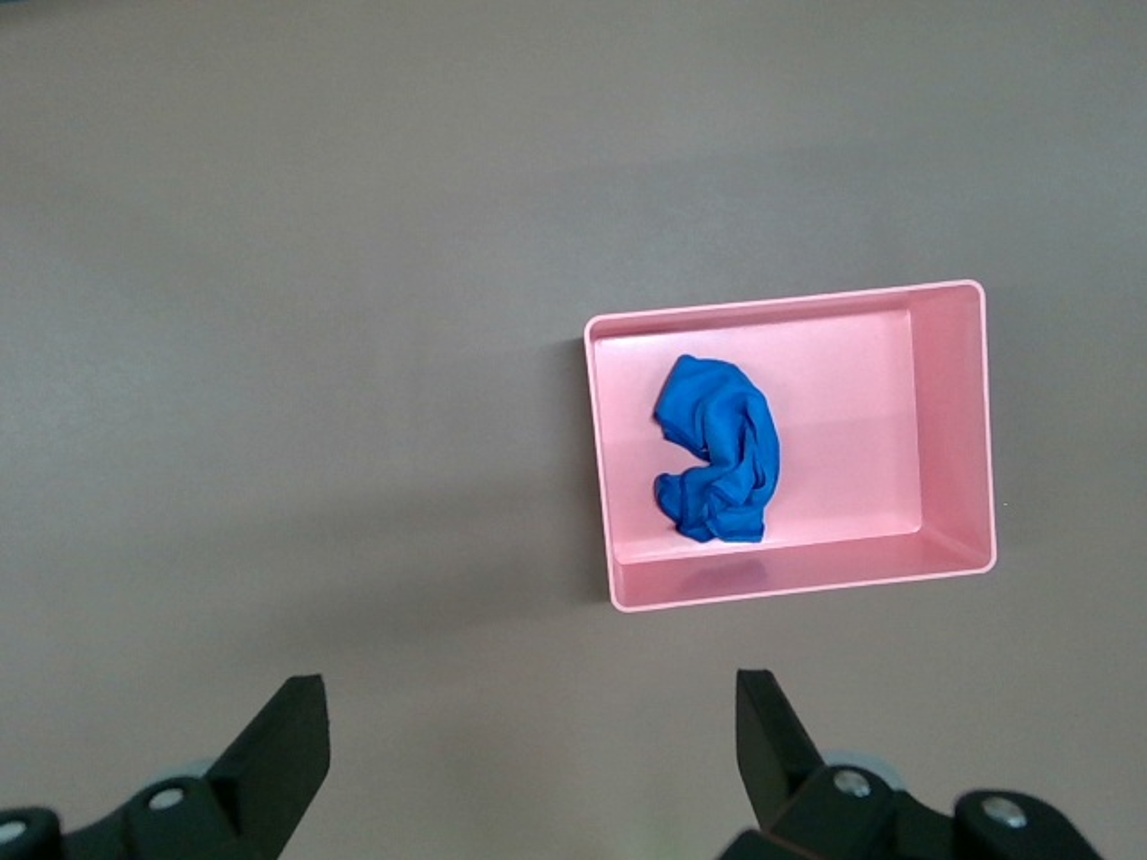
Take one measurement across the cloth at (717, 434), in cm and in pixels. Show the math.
True size ≈ 16.1 cm
Edge pixels: (717, 361), (717, 538)
Size in the image = 538 - 361 = 177 px
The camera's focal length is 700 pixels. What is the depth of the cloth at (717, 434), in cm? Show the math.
Depth = focal length × true size / size in the image = 700 × 16.1 / 177 = 63.7 cm
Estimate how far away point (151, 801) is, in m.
0.10
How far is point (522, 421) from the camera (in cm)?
64.6
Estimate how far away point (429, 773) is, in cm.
68.1
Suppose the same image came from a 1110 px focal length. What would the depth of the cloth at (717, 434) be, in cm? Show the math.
Depth = focal length × true size / size in the image = 1110 × 16.1 / 177 = 101.0 cm
